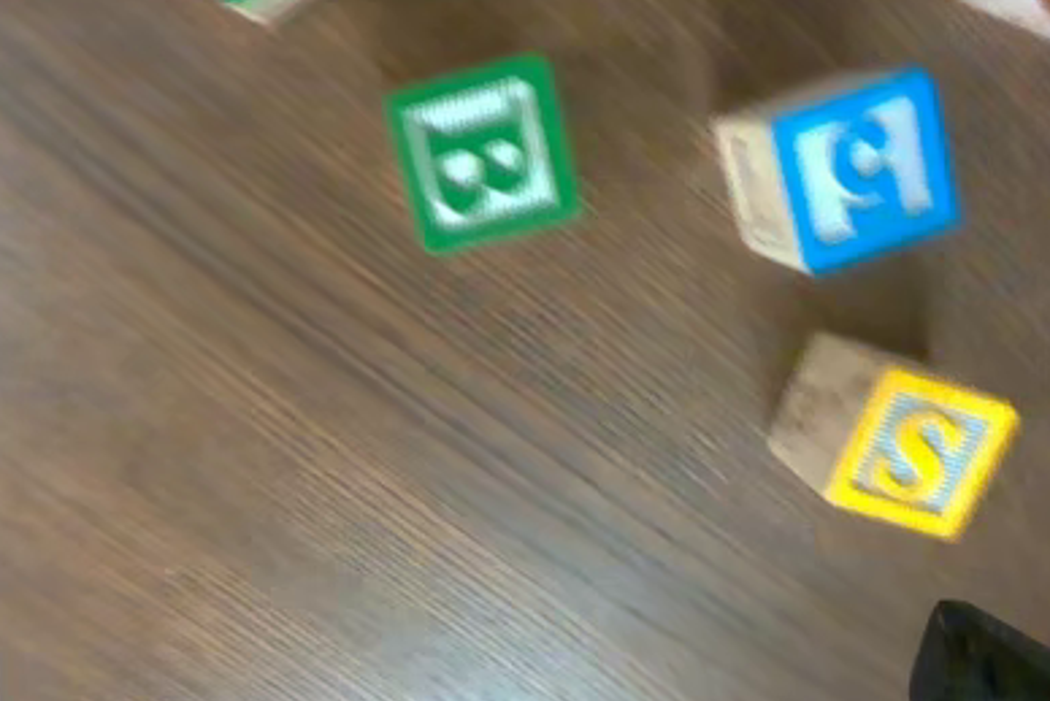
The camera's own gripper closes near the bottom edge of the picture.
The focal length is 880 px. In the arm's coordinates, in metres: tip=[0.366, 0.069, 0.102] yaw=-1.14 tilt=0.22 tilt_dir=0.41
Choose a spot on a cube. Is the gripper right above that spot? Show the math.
Cube: at (891, 439)
Going straight down, the gripper lands at: (419, 393)
Error right in the picture ≈ 0.096 m
Error up in the picture ≈ 0.000 m
Picture right, in the arm's axes = (cos(yaw), sin(yaw)) = (cos(-1.14), sin(-1.14)) = (0.418, -0.909)
Picture up, in the arm's axes = (-sin(yaw), cos(yaw)) = (0.909, 0.418)
Move = error right × picture right + error up × picture up = 0.096 × (0.418, -0.909) + 0.000 × (0.909, 0.418) = (0.040, -0.087) m
New position = tip + move = (0.366, 0.069) + (0.040, -0.087) = (0.406, -0.018) m
Length of the move = √(0.040² + (-0.087)²) = 0.096 m
Lined up (within 0.02 m)? 0.096 ≥ 0.02, so no
